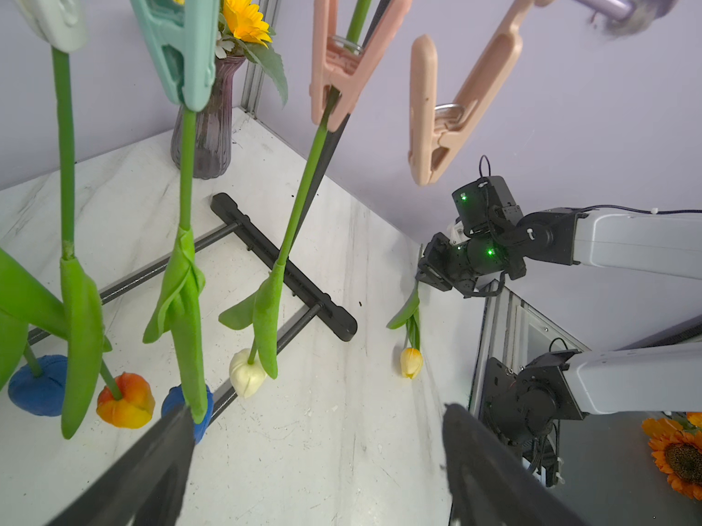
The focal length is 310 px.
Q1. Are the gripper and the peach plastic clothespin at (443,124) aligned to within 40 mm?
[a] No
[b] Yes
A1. a

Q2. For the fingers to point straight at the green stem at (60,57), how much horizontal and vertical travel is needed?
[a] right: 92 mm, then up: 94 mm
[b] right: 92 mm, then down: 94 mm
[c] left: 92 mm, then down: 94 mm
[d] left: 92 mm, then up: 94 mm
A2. d

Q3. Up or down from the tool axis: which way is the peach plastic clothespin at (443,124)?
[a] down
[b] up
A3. b

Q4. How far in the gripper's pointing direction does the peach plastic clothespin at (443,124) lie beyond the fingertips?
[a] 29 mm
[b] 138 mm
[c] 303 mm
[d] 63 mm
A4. d

